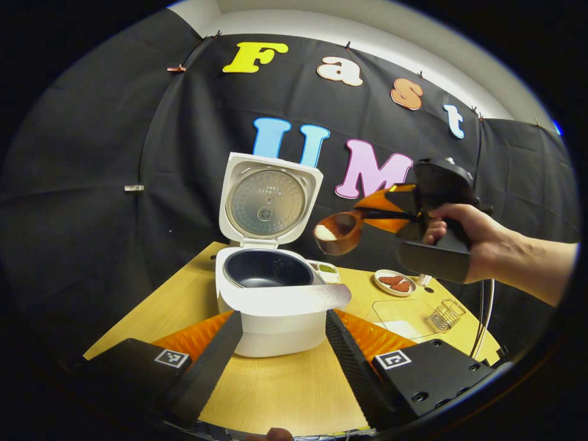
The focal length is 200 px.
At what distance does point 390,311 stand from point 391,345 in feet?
1.769

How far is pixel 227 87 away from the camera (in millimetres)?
674

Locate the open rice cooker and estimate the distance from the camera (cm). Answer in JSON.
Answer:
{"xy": [276, 294], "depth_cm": 28.2}

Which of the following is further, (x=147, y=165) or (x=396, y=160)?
(x=396, y=160)

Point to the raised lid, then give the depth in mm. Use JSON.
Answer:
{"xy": [269, 199], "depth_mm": 467}

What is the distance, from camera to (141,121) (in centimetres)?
55.7

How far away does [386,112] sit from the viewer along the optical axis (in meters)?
0.740

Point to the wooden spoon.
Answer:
(339, 231)

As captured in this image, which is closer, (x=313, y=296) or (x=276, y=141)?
(x=313, y=296)

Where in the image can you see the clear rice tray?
(397,311)

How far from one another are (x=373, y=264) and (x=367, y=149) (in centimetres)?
62.8

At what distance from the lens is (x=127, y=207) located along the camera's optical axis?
0.627 metres

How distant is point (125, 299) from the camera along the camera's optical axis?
2.021 ft

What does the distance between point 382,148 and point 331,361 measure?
0.919 metres

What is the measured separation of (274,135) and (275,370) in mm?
878

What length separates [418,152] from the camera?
2.598 ft

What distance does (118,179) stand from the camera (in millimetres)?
547

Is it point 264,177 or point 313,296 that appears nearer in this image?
point 313,296

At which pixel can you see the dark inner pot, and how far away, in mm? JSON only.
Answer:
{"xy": [264, 269], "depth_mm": 526}

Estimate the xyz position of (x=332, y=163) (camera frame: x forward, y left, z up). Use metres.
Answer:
(0.798, -0.166, 0.279)

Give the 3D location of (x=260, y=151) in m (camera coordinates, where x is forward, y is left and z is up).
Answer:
(0.771, 0.137, 0.330)

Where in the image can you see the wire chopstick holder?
(443, 313)

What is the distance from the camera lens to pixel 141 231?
2.392 feet
